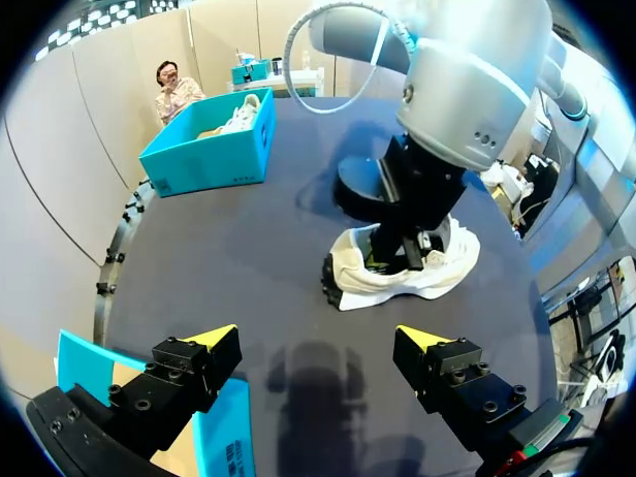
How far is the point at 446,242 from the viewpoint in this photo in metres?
0.26

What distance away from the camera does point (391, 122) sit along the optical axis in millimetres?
721

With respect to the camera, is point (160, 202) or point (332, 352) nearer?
point (332, 352)

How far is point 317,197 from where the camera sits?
0.46 meters

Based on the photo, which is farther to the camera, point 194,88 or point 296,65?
point 296,65

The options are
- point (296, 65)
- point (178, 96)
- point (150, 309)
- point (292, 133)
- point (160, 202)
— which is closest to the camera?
point (150, 309)

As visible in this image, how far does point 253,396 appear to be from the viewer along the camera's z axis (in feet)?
0.77

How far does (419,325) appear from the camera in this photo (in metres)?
0.29

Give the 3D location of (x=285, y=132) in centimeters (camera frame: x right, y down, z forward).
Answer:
(-10.4, -34.2, 64.2)

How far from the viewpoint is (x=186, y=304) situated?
12.28 inches

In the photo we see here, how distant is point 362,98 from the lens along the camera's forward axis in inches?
34.96

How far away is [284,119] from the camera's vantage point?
710 mm

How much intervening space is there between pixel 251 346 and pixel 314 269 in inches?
6.23

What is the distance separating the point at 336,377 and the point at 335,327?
0.07m

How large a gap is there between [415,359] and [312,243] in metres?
0.32

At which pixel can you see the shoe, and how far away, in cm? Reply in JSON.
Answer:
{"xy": [443, 278], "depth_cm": 28.6}

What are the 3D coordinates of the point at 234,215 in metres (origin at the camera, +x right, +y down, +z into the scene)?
(-0.172, -0.049, 0.428)

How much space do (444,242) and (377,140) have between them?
464mm
